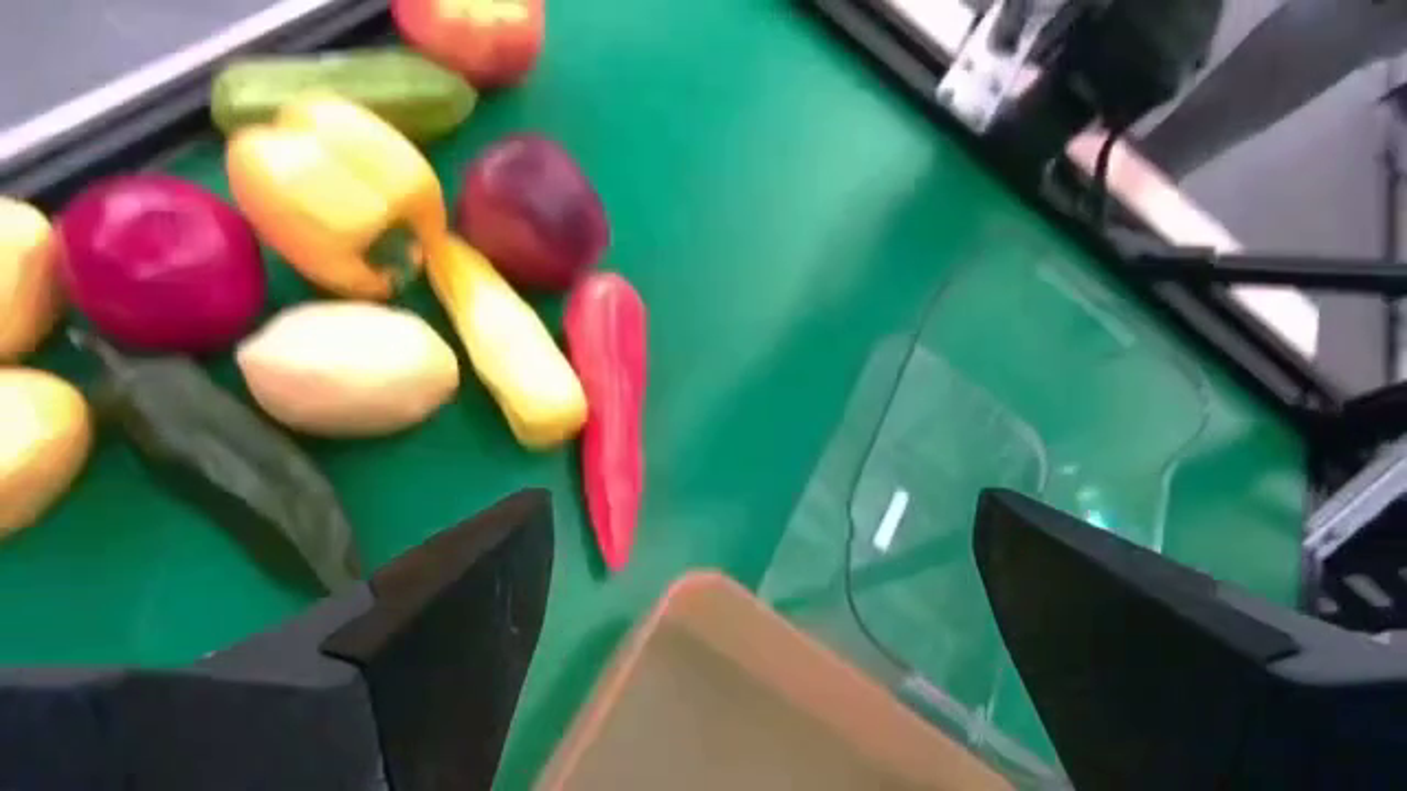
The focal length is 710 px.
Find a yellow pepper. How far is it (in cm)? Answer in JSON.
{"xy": [330, 187], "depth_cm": 29.1}
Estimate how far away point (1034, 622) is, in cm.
9.1
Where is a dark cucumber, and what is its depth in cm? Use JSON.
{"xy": [220, 449], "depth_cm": 27.1}
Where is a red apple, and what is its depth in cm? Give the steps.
Position in the image: (161, 251)
Edge pixels: (161, 174), (161, 350)
Size in pixels = 350 - 174 = 176 px
True size: about 7.0 cm
Distance = focal length * true size / size in pixels = 710 * 7.0 / 176 = 28.2 cm
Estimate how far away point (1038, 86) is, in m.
0.54
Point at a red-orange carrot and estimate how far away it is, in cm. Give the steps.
Position in the image: (612, 407)
Edge pixels: (605, 273), (605, 565)
Size in pixels = 565 - 273 = 292 px
True size: about 14.6 cm
Distance = focal length * true size / size in pixels = 710 * 14.6 / 292 = 35.5 cm
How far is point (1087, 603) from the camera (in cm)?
8.0
